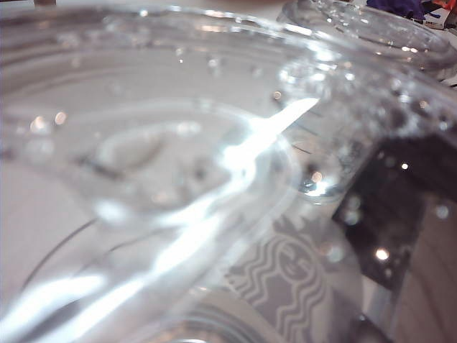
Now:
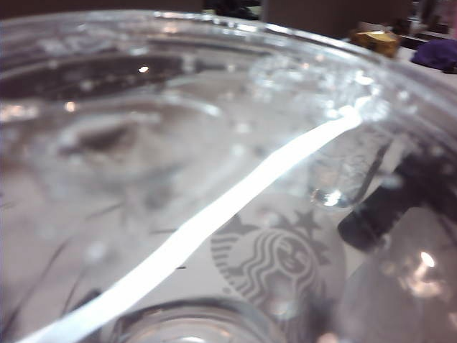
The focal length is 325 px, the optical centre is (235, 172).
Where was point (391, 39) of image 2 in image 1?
out of view
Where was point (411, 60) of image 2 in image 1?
[364, 6]
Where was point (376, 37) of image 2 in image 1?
out of view
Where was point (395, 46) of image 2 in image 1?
out of view
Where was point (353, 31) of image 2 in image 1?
out of view
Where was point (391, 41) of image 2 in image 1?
out of view
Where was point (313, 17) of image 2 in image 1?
out of view
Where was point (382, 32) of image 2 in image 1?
out of view
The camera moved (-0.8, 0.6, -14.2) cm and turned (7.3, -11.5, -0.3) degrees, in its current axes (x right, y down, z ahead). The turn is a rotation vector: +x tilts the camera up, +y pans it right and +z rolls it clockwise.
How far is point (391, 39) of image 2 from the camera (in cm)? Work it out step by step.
Same point in image 1: out of view, so can't triangulate
Depth by eye ≈ 92.4 cm
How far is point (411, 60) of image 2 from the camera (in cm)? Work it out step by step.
Same point in image 1: (364, 6)
Lens distortion: small
Without the rotation = (364, 6) rotated by (-7.3, 11.5, 0.3) degrees = (438, 42)
Shift in x = 438 − 411 = 27 px
Pixels from centre = 438 − 235 = 203 px
Depth = (focal length × move right − pixels from centre × move ahead) / shift = (325 × (-0.8) − 203 × (-14.2)) / 27 = (-260 − (-2882.6)) / 27 = 2622.6 / 27 = 97.1 cm
